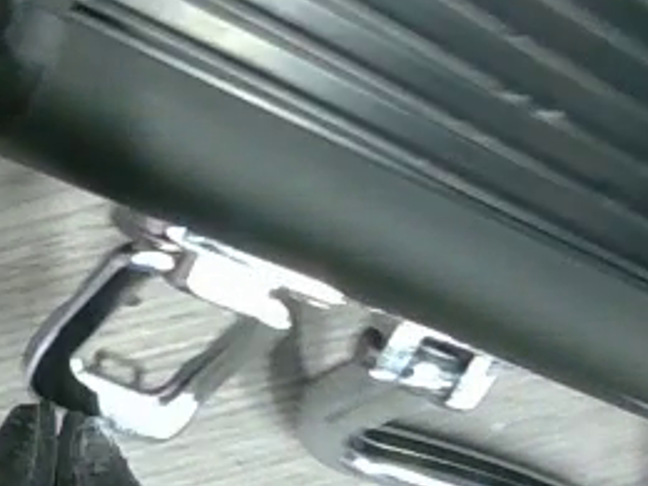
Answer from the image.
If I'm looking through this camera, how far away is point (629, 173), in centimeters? roughly 12.7 cm
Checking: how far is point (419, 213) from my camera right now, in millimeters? roughly 115 mm
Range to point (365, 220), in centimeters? roughly 11.1 cm
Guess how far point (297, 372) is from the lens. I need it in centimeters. roughly 19.3 cm
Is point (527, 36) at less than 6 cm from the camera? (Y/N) N
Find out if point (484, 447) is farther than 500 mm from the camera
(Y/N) N
